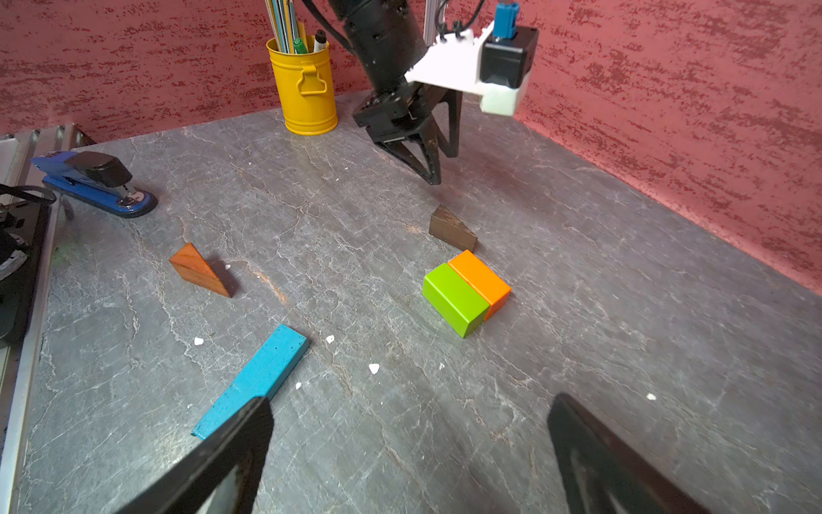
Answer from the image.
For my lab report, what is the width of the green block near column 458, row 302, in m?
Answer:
0.038 metres
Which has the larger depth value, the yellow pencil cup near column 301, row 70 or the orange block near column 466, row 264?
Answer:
the yellow pencil cup
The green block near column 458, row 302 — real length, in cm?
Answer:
6.4 centimetres
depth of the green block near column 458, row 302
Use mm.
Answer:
265 millimetres
